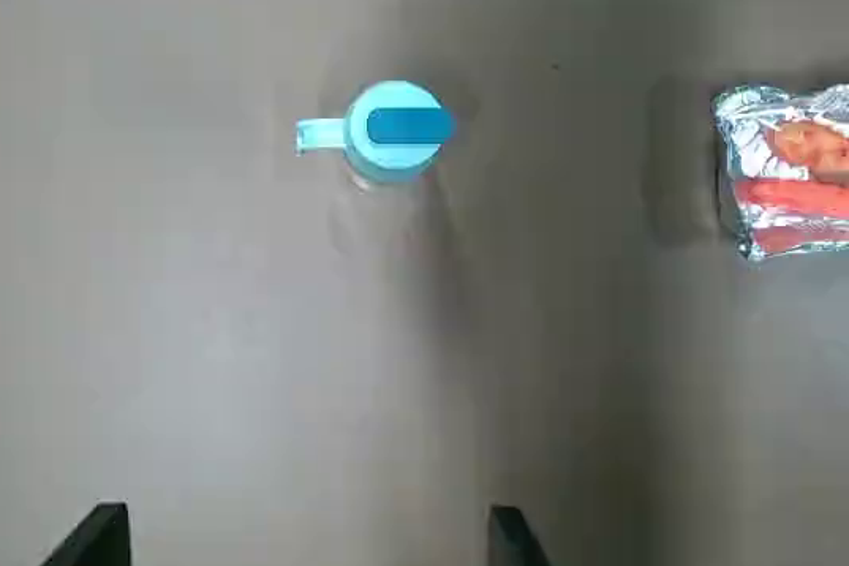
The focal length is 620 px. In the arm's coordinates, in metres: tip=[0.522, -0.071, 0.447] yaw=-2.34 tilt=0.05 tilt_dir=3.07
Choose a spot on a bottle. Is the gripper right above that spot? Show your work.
Bottle: at (392, 132)
Where the gripper would land: (331, 294)
Offset right in the image ≈ 0.042 m
Offset up in the image ≈ 0.127 m
Image right, in the arm's axes = (cos(yaw), sin(yaw)) = (cos(-2.34), sin(-2.34)) = (-0.696, -0.718)
Image up, in the arm's axes = (-sin(yaw), cos(yaw)) = (0.718, -0.696)
Move = offset right × image right + offset up × image up = 0.042 × (-0.696, -0.718) + 0.127 × (0.718, -0.696) = (0.062, -0.119) m
Goal = tip + move = (0.522, -0.071) + (0.062, -0.119) = (0.584, -0.190) m
Distance to move = √(0.062² + (-0.119)²) = 0.134 m
Lined up (within 0.02 m)? 0.134 ≥ 0.02, so no
